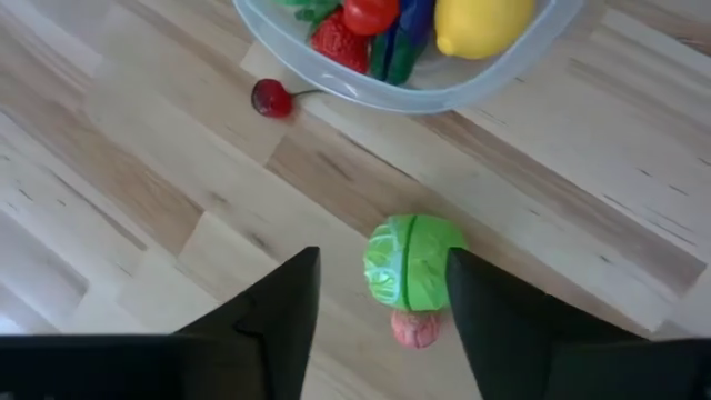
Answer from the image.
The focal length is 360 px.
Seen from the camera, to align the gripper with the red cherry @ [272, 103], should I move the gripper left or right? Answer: left
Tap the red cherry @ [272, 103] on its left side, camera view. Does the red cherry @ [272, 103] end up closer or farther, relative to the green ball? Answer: closer
